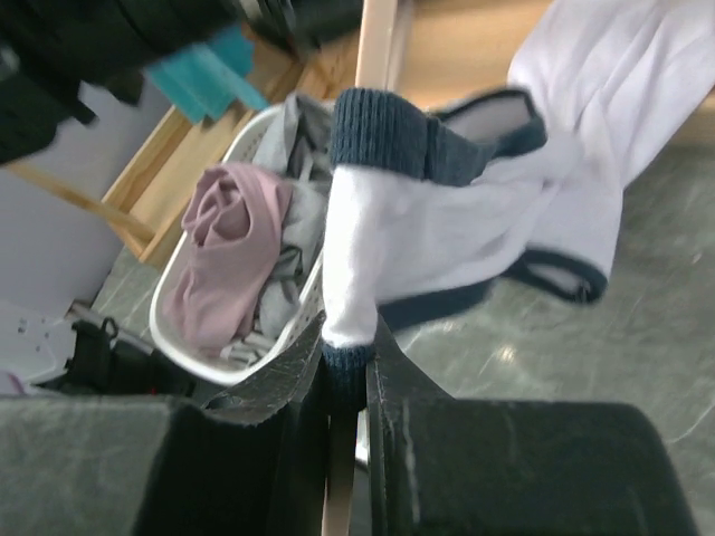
[request] Need depth of the spot at pixel (412, 46) from the camera. In centimeters, please. Leave out the unit.
[reply] 64.5
[request] distance camera the spot at pixel (568, 323)
In centimeters, please. Leave out the unit.
[reply] 40.6
[request] Give me the depth of the spot at pixel (191, 340). In centimeters, please. Leave out the unit.
[reply] 47.5
[request] Identify whichever of the spot at pixel (266, 176) and the spot at pixel (673, 121) lies farther from the camera.
[reply] spot at pixel (266, 176)
[request] how far away is the spot at pixel (278, 236) from the camera in this shot
In centimeters, please. Leave out the unit.
[reply] 46.7
[request] I want to know how far the spot at pixel (547, 322) is from the camera. In centimeters, please. Leave out the unit.
[reply] 41.5
